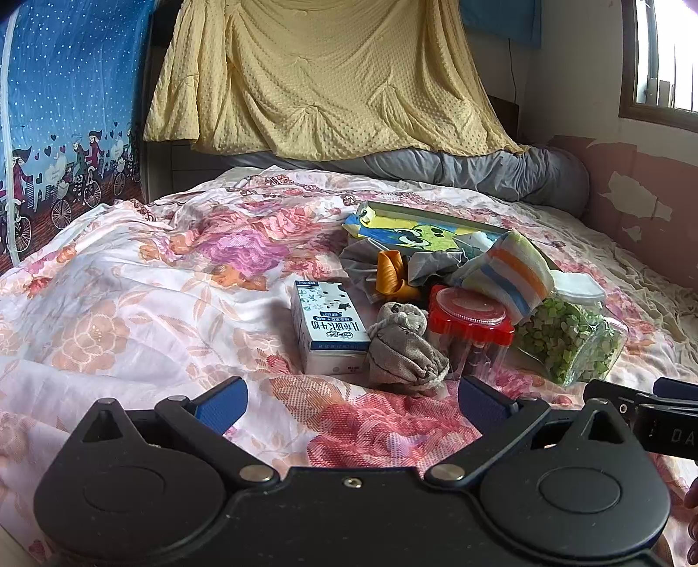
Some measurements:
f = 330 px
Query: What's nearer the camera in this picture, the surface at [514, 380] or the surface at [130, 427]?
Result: surface at [130, 427]
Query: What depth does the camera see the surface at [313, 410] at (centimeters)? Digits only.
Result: 21.2
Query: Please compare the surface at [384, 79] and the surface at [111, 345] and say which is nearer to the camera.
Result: surface at [111, 345]
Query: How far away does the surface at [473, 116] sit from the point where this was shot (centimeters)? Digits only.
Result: 116.1
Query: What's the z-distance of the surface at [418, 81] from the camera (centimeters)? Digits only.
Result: 123.9
